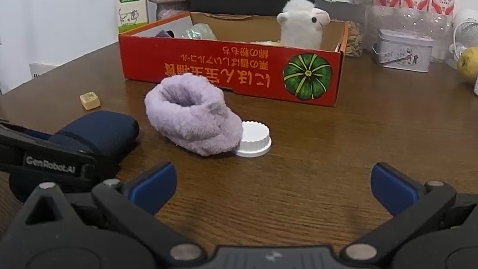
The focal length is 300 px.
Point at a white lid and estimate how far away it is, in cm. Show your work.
Pixel: (254, 143)
Endpoints: (241, 137), (271, 144)
Apparent size = √((271 - 241)² + (144 - 137)²) = 31 px
Physical size ≈ 2.9 cm
Distance = focal length · physical size / apparent size = 300 · 2.9 / 31 = 28.1 cm
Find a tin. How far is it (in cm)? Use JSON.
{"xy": [403, 49], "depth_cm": 50.1}
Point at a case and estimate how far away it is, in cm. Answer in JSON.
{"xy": [105, 125], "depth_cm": 24.2}
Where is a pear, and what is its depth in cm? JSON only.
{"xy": [470, 59], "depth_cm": 44.0}
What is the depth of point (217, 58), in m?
0.371
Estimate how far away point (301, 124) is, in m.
0.320
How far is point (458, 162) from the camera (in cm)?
25.3
